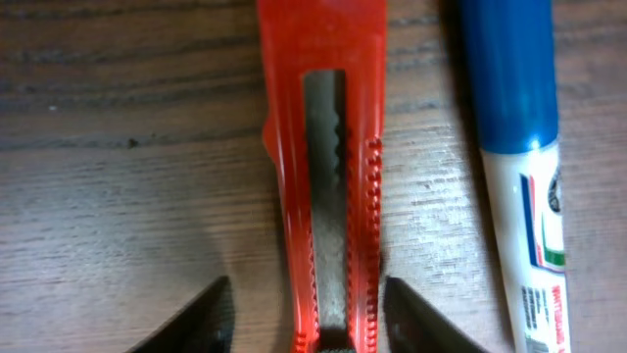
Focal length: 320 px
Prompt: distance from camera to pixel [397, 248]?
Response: 95 mm

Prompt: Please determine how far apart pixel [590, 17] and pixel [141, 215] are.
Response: 117 mm

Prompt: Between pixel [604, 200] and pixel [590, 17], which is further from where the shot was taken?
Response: Pixel [604, 200]

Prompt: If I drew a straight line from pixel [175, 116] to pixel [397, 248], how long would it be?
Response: 71 mm

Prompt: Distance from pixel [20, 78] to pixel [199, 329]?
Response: 68 mm

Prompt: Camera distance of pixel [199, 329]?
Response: 65 mm

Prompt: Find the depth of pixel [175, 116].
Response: 75 mm

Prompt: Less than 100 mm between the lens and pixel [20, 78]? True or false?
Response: True

